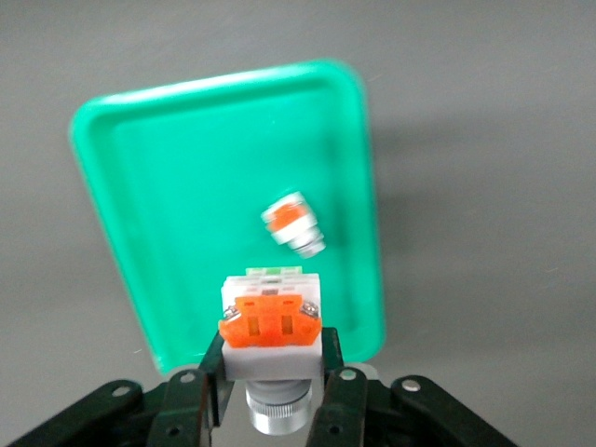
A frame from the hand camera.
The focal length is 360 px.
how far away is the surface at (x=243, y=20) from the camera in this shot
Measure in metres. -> 0.316 meters
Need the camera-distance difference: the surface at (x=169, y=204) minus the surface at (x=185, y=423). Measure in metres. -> 0.288 meters
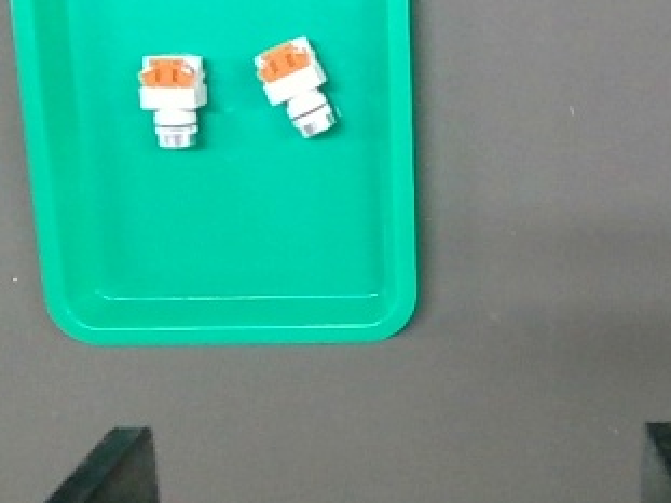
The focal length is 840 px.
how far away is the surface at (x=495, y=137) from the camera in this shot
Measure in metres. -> 0.579 meters
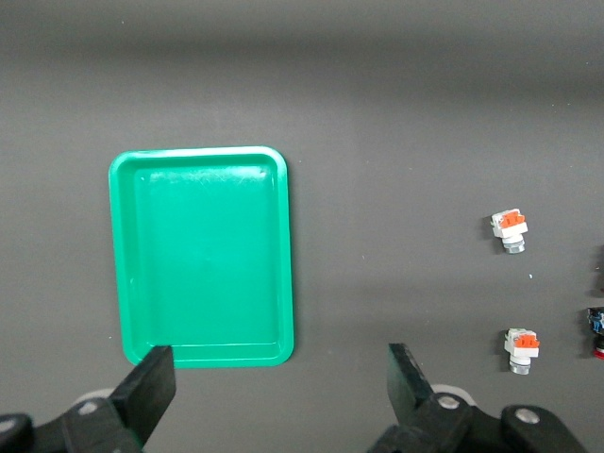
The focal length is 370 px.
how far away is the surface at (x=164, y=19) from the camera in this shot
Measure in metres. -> 0.540 meters
